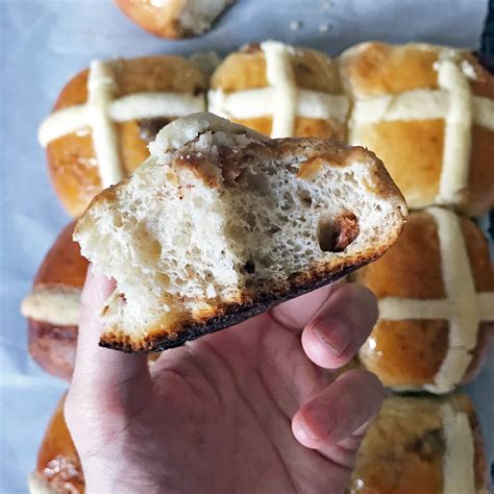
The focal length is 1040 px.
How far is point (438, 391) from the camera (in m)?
0.418
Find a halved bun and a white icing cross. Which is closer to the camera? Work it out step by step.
Halved bun: at (230, 229), depth ≈ 27.8 cm
White icing cross: at (109, 115), depth ≈ 42.3 cm
Depths: 27.8 < 42.3
Closer: halved bun
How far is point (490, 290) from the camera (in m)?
0.413
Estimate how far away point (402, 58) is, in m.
0.417
